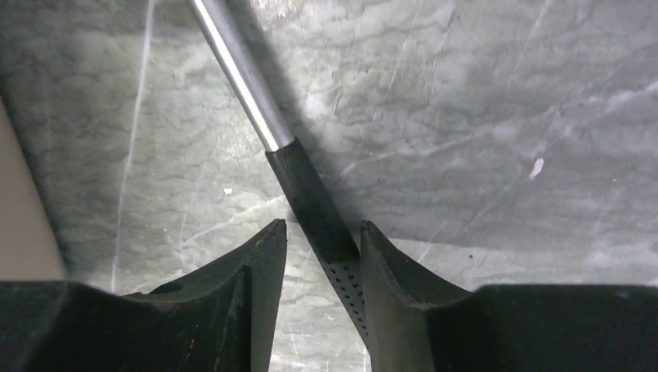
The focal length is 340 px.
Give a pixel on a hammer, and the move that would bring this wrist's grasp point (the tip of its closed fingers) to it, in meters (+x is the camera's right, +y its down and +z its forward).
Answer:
(314, 197), offset (-0.003, -0.014, -0.014)

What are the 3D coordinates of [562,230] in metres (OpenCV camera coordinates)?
(0.093, 0.019, 0.136)

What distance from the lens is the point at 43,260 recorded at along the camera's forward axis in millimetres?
175

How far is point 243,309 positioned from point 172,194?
105mm

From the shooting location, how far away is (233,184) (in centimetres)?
15.4

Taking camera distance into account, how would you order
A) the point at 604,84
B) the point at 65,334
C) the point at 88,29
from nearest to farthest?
1. the point at 65,334
2. the point at 604,84
3. the point at 88,29

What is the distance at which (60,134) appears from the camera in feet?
0.519

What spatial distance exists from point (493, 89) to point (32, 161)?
216 mm

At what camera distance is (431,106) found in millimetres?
122

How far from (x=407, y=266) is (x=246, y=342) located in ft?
0.148

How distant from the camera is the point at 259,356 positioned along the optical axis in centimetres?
9.6

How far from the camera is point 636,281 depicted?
14.0 centimetres

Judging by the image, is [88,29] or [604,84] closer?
[604,84]

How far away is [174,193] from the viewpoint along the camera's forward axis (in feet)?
0.534

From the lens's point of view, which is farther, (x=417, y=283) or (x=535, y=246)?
(x=535, y=246)

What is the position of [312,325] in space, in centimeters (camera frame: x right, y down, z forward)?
(-1.3, 8.0, 19.1)

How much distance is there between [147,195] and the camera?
166 millimetres

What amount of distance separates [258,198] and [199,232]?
4.2 centimetres
